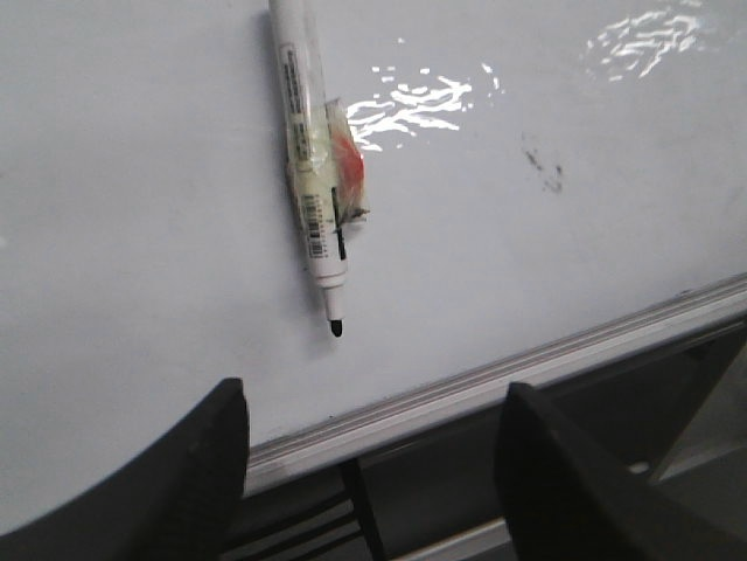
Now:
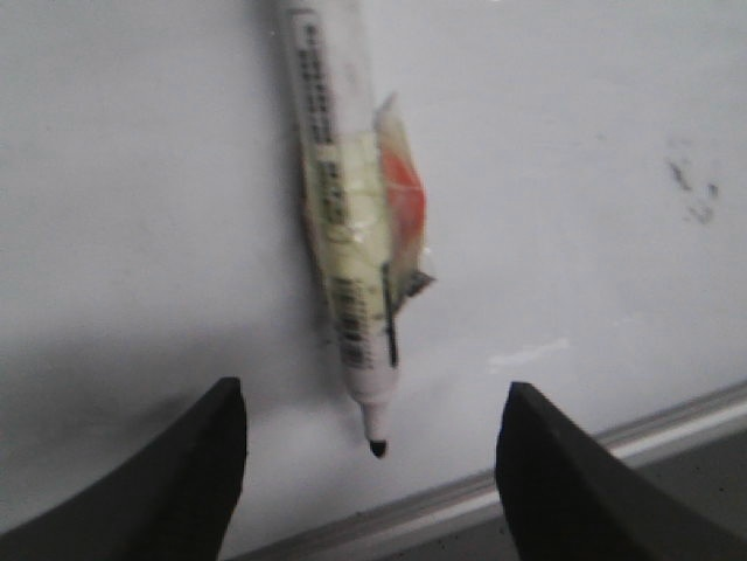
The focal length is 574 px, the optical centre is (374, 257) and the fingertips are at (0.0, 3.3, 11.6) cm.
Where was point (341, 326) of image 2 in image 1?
[308, 230]
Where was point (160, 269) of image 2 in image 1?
[199, 212]
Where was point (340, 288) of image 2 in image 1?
[306, 202]
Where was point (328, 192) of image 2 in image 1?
[299, 141]
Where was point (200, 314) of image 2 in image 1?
[223, 244]
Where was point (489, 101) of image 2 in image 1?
[399, 109]
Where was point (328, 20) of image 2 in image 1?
[299, 48]
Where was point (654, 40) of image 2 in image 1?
[501, 75]
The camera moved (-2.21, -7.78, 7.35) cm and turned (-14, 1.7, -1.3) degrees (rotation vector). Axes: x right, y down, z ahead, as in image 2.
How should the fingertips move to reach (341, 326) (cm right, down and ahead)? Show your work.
Same point in image 1: (308, 230)
Lens distortion: small
Corrected for the turn = (308, 230) rotated by (14, -1.7, 1.3) degrees = (290, 83)
Disparity in y = 83 - 326 = -243 px
Pixels from centre = 83 - 257 = -174 px
Depth = (focal length × move down - pixels from centre × move ahead) / disparity = (574 × (-7.78) - (-174) × 7.35) / (-243) = (-4465.72 - (-1278.9)) / (-243) = -3186.82 / (-243) = 13.1 cm
Right of the camera = (x - centre x) × depth / focal length = (341 - 374) × 13.1 / 574 = -0.8 cm
Down from the camera = (y - centre y) × depth / focal length = (326 - 257) × 13.1 / 574 = 1.6 cm
From the fingertips = (right, down, depth) - fingertips = (-0.8, 1.6, 13.1) - (0.0, 3.3, 11.6) = (-0.8, -1.7, 1.5) cm
Between the fingers? no
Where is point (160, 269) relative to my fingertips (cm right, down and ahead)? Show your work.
Same point in image 1: (199, 212)
Lens distortion: small
Corrected for the turn = (199, 212) rotated by (14, -1.7, 1.3) degrees = (173, 59)
Disparity in y = 59 - 269 = -210 px
Pixels from centre = 59 - 257 = -198 px
Depth = (focal length × move down - pixels from centre × move ahead) / disparity = (574 × (-7.78) - (-198) × 7.35) / (-210) = (-4465.72 - (-1455.3)) / (-210) = -3010.42 / (-210) = 14.3 cm
Right of the camera = (x - centre x) × depth / focal length = (160 - 374) × 14.3 / 574 = -5.3 cm
Down from the camera = (y - centre y) × depth / focal length = (269 - 257) × 14.3 / 574 = 0.3 cm
From the fingertips = (right, down, depth) - fingertips = (-5.3, 0.3, 14.3) - (0.0, 3.3, 11.6) = (-5.3, -3.0, 2.7) cm
Between the fingers? no
